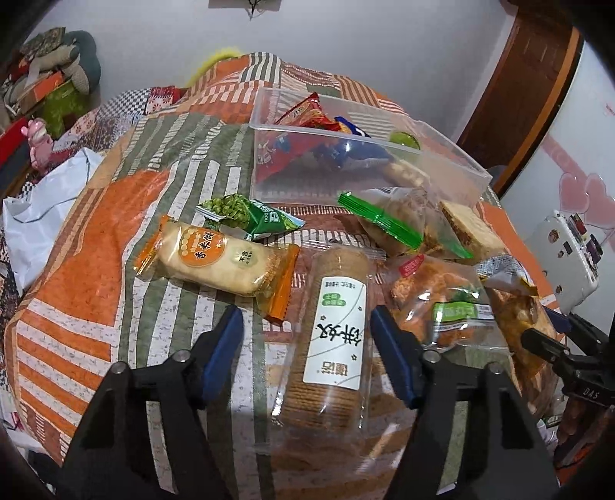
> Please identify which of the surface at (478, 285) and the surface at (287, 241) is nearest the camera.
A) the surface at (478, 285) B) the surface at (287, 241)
A
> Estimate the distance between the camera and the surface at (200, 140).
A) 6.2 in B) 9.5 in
B
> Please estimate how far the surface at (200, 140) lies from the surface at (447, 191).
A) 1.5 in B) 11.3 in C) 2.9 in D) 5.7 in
B
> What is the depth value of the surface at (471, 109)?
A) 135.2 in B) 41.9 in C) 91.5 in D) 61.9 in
D
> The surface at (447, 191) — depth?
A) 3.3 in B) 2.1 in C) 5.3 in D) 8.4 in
D
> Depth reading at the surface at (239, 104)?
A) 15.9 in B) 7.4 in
A
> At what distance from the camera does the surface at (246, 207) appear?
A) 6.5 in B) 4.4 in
A
